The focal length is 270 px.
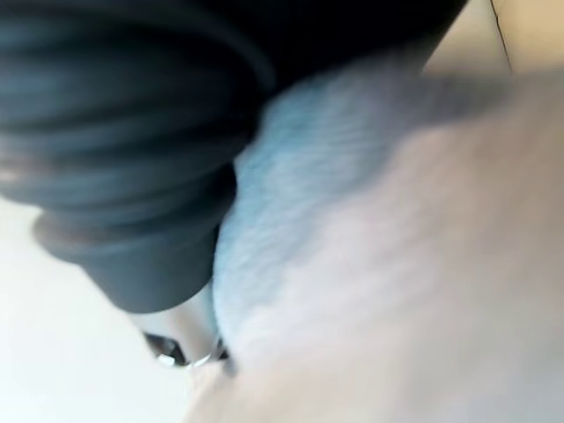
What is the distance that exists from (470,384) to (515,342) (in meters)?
0.017

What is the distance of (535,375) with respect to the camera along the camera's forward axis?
6.9 cm

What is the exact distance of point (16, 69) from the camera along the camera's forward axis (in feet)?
0.244

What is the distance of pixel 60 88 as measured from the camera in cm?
7.7

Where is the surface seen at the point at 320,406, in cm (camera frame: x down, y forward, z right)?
(6.2, 9.0, 1.5)

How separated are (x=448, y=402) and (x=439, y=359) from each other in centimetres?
1.2

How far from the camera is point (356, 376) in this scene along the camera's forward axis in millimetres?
88

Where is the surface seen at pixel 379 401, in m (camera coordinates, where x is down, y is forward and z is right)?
(0.044, 0.066, 0.026)

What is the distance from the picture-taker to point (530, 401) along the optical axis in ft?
0.219

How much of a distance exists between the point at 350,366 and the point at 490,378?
0.039 metres

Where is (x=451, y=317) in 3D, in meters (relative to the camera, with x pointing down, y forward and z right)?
(0.030, 0.084, 0.055)

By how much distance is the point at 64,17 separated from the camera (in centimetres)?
6.5

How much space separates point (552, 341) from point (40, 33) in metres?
0.156

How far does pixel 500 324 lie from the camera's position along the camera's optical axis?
0.254 feet

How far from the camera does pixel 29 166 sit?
0.282 feet

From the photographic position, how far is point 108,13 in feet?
0.215

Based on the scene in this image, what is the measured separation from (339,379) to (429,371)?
28mm
